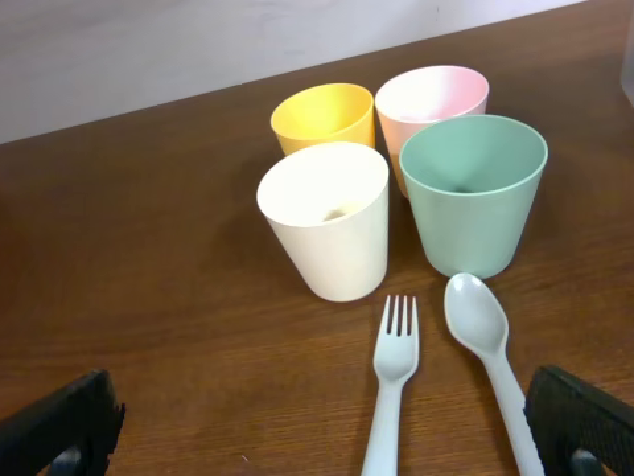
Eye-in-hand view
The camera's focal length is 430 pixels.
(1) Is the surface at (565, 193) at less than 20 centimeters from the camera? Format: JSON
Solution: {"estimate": false}
